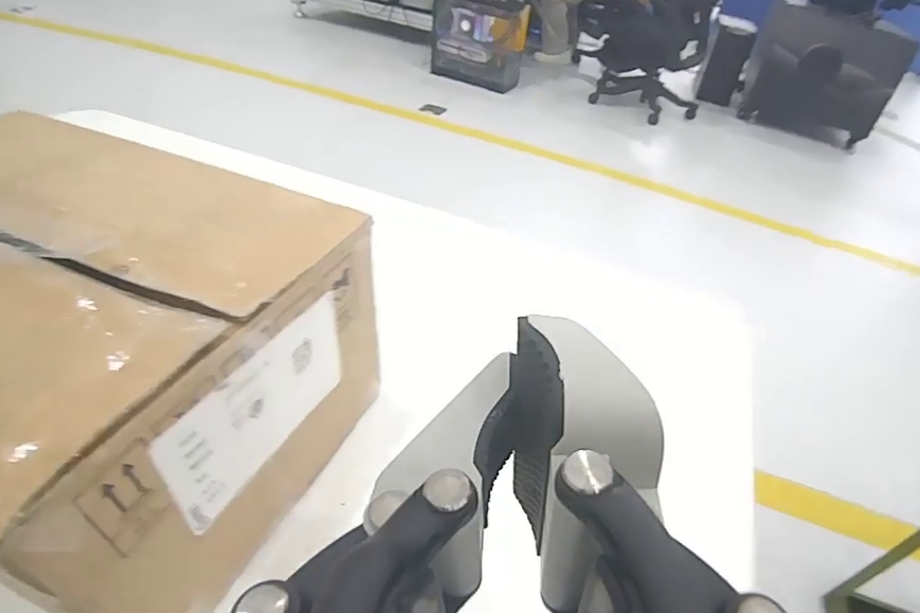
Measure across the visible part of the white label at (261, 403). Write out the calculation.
Actual span: about 12.4 cm
Edge pixels: (171, 494), (336, 329)
Apparent span = sqrt((336 - 171)^2 + (494 - 329)^2) = 233 px
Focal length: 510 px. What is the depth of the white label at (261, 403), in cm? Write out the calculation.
Depth = focal length * actual span / apparent span = 510 * 12.4 / 233 = 27.1 cm
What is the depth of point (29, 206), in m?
0.277
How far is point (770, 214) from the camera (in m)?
2.268
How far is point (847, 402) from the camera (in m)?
1.469
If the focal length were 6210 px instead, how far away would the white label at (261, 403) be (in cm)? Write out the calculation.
Depth = focal length * actual span / apparent span = 6210 * 12.4 / 233 = 330.5 cm
